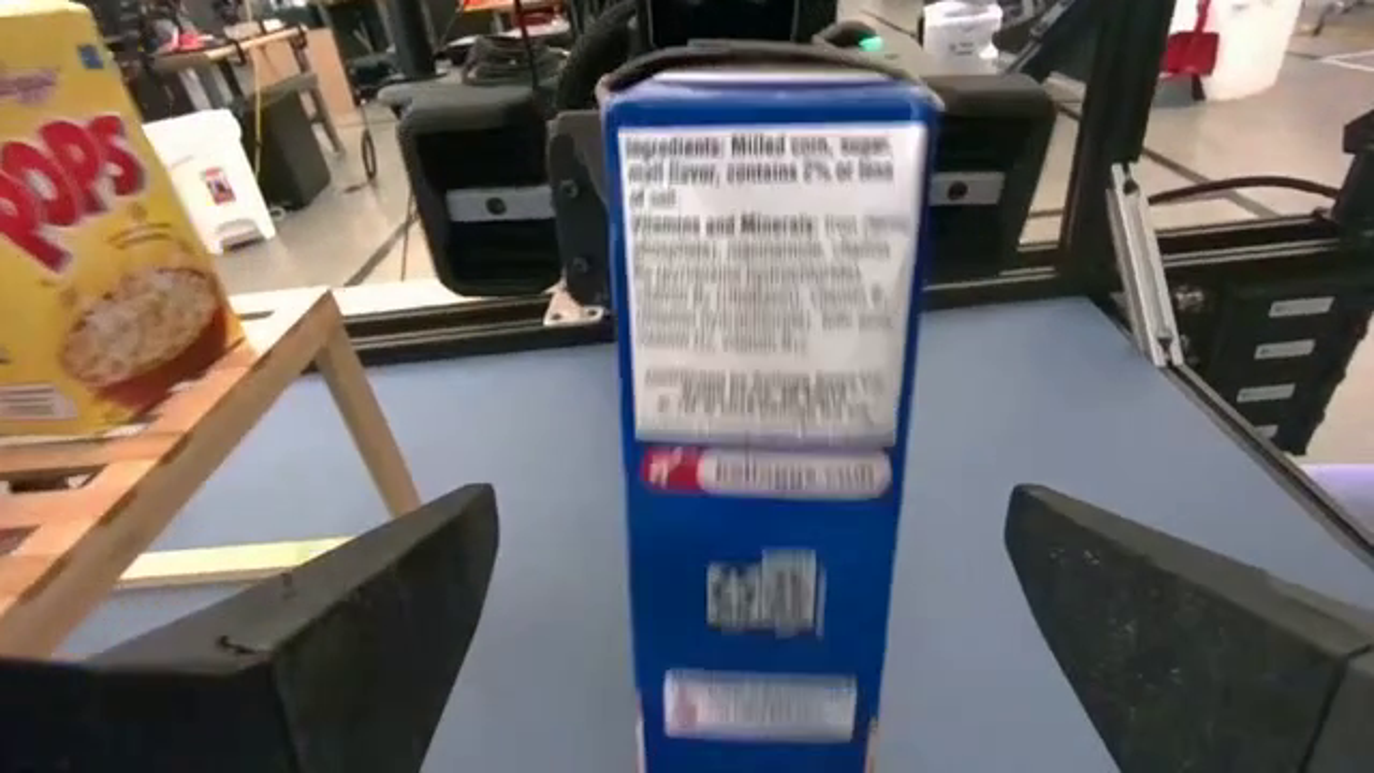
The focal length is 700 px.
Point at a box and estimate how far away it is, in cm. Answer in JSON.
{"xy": [769, 162], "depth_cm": 8.6}
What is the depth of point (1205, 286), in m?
0.553
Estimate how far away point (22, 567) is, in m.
0.180
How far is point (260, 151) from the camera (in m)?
3.645
